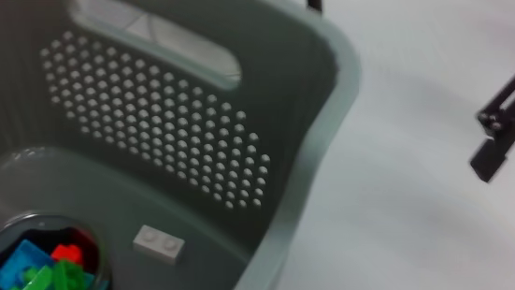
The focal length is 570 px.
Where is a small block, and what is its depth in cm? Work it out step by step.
Position in the image: (150, 241)
Edges: (136, 235), (180, 253)
Apparent span = √((180 - 136)² + (253 - 235)²) = 48 px
Actual span ≈ 3.2 cm
Distance from the camera = focal length × actual span / apparent span = 570 × 3.2 / 48 = 38.0 cm
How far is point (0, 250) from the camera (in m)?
0.344
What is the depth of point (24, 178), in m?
0.418
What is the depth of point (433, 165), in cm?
45.5
